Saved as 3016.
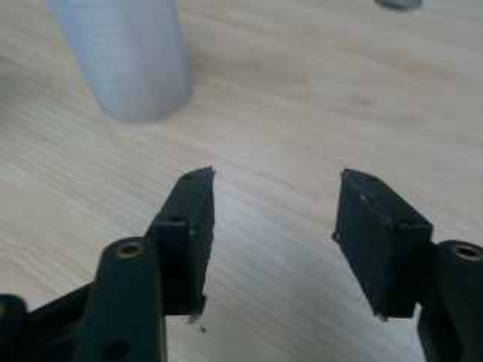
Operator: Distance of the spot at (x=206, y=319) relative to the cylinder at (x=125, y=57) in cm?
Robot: Approximately 15.2 cm
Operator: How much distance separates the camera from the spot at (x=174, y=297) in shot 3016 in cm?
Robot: Approximately 7.8 cm
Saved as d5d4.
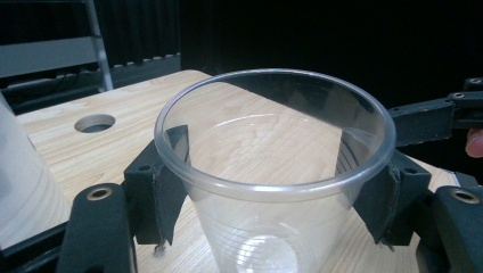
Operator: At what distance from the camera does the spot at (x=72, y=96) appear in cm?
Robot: Approximately 160.1 cm
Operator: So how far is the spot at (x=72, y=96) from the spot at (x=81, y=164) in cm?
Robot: Approximately 165.2 cm
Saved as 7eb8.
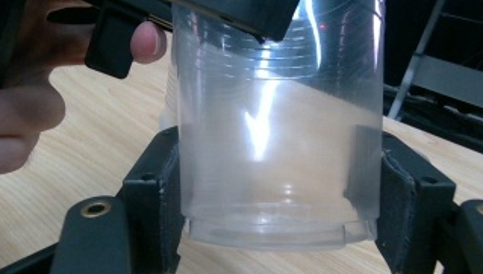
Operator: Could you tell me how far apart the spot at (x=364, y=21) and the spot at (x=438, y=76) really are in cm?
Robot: Approximately 169.2 cm
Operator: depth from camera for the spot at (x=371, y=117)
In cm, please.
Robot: Approximately 8.2 cm
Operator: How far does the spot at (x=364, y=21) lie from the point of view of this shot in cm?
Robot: Approximately 7.7 cm
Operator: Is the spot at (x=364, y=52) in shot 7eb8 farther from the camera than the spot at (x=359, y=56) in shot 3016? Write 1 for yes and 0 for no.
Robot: 0
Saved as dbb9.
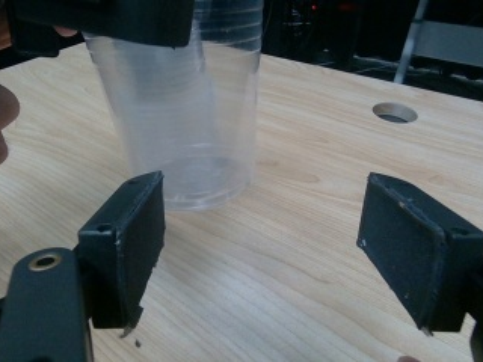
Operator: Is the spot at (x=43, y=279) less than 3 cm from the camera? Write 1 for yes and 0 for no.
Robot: 0
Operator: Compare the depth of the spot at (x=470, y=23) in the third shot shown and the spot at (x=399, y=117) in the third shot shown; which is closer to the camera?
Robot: The spot at (x=470, y=23) in the third shot shown
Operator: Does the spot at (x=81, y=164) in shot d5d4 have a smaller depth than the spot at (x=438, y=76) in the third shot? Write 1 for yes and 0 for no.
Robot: 1
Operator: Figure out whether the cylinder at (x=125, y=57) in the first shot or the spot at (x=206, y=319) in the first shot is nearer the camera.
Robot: The spot at (x=206, y=319) in the first shot
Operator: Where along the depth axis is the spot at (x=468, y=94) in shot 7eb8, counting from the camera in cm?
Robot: Approximately 146.0 cm
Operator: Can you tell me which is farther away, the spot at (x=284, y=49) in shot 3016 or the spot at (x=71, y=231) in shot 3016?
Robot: The spot at (x=284, y=49) in shot 3016
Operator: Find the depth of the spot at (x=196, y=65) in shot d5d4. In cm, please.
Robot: Approximately 150.4 cm
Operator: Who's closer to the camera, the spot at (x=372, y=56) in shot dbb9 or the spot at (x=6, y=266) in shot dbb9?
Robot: The spot at (x=6, y=266) in shot dbb9
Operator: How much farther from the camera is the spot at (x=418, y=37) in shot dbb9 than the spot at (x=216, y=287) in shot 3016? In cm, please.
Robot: 129.3 cm
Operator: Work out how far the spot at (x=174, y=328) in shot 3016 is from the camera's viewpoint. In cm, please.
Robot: Approximately 15.4 cm
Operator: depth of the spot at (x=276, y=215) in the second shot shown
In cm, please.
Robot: Approximately 6.2 cm
